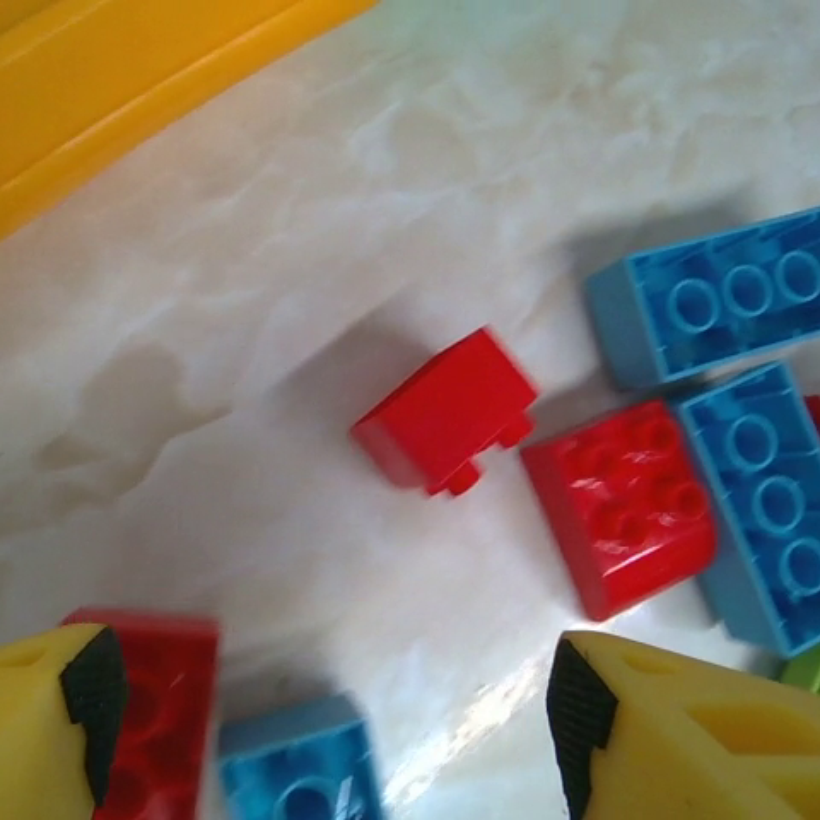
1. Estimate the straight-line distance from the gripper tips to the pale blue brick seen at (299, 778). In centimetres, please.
5.8 cm
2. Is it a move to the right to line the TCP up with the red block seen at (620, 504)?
yep
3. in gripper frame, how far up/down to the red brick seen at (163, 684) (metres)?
down: 0.035 m
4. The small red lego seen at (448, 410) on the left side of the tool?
nope
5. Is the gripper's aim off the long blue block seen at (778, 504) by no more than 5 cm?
nope
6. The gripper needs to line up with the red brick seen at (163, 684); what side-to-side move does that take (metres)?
left: 0.034 m
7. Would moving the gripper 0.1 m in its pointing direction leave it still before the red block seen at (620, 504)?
nope
